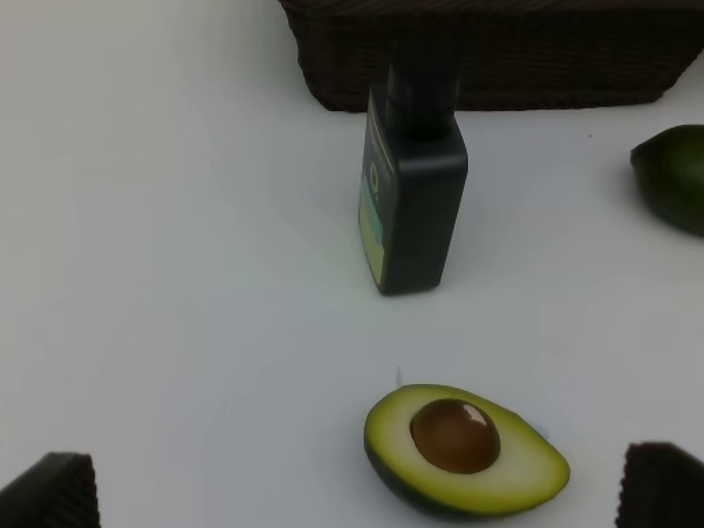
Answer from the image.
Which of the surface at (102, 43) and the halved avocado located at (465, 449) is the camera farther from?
The surface at (102, 43)
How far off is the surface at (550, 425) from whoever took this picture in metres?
About 0.422 m
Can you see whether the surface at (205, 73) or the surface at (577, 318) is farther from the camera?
The surface at (205, 73)
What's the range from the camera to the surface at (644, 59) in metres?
About 0.515 m
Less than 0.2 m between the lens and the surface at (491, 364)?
No
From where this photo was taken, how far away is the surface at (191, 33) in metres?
About 0.576 m
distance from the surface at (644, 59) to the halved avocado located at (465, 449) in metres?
About 0.288 m
